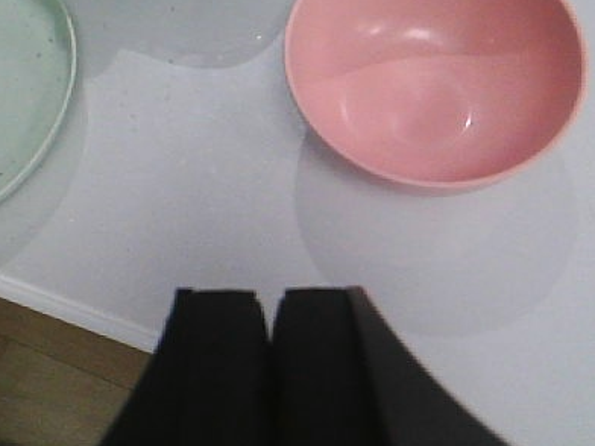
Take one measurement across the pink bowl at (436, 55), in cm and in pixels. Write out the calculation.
Actual size ≈ 13.3 cm
Opposite edges: (286, 59), (585, 59)
Size in pixels = 585 − 286 = 299 px
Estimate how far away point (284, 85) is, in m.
0.40
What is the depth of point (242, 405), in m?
0.09
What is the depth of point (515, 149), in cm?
34.2
